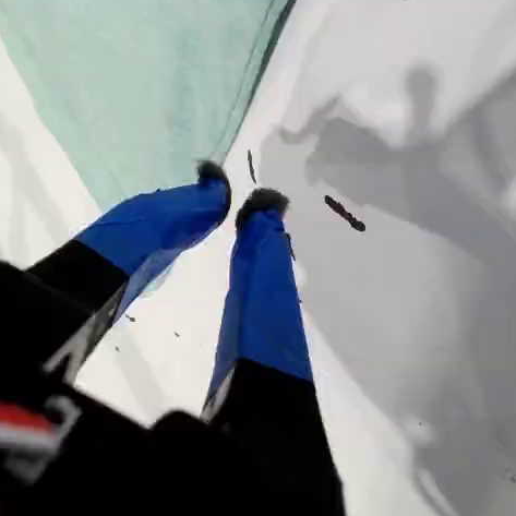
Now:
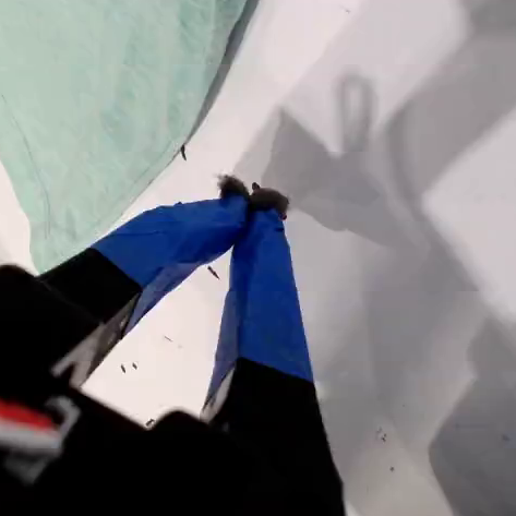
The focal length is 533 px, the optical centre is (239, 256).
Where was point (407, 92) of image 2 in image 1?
[476, 74]
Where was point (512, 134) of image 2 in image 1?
out of view
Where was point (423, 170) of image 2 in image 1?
[507, 161]
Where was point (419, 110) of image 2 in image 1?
[493, 92]
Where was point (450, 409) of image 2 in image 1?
out of view
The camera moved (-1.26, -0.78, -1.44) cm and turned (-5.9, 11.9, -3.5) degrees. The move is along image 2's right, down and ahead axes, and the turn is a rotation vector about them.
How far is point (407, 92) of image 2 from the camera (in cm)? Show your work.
In image 1: (476, 74)
Lens distortion: small
Corrected for the turn = (476, 74) rotated by (5.9, -11.9, 3.5) degrees = (371, 37)
Parallax in y = 37 - 92 = -55 px
Pixels from centre = 37 - 256 = -219 px
Depth = (focal length * move down - pixels from centre * move ahead) / parallax = (533 * (-0.78) - (-219) * (-1.44)) / (-55) = (-415.74 - 315.36) / (-55) = -731.1 / (-55) = 13.3 cm
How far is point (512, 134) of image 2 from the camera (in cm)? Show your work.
In image 1: out of view, so can't triangulate
Depth by eye: about 12.0 cm
